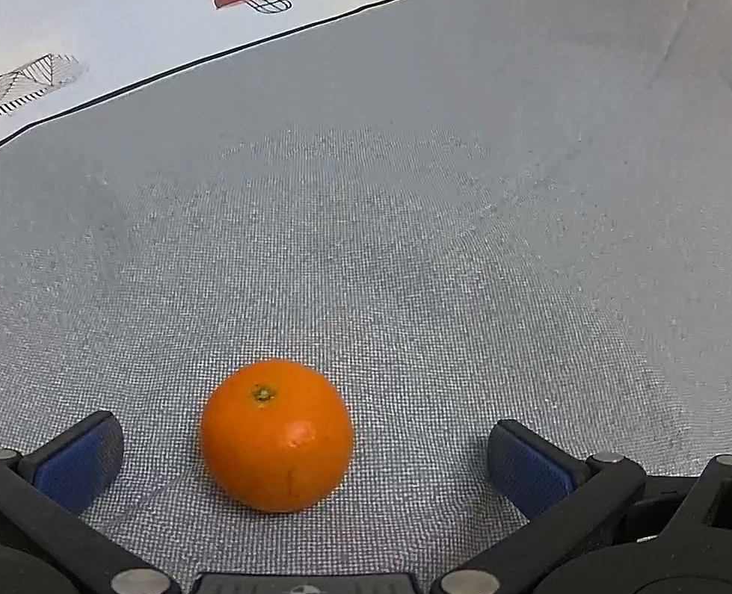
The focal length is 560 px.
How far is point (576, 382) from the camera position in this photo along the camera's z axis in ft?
0.508

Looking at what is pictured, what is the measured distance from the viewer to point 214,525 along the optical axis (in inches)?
4.70

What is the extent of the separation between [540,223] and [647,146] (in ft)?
0.353

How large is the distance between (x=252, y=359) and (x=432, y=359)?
0.166 feet

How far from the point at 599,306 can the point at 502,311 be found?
0.118 ft

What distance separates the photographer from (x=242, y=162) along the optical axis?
0.221 metres

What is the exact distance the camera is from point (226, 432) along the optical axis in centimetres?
11.9

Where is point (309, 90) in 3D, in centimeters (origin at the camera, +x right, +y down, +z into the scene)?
(-2.7, -10.5, 27.2)

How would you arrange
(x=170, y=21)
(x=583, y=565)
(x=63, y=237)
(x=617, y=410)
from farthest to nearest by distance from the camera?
(x=170, y=21) > (x=63, y=237) > (x=617, y=410) > (x=583, y=565)

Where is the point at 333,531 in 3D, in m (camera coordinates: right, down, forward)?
(-0.006, 0.054, 0.121)

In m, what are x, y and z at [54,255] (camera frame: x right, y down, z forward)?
(-0.107, -0.015, 0.173)

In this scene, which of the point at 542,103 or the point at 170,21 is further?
the point at 170,21

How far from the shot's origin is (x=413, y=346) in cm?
16.1

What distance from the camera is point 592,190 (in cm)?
22.4

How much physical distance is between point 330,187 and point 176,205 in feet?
0.192

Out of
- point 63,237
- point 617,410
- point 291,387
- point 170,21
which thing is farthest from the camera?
point 170,21

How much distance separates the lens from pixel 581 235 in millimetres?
203

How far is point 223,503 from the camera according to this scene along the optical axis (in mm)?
124

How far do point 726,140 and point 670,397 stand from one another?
0.710 feet

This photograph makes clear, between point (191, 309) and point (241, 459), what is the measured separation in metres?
0.061

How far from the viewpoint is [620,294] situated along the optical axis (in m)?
0.181

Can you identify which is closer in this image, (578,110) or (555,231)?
(555,231)

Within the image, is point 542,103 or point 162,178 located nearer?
point 162,178
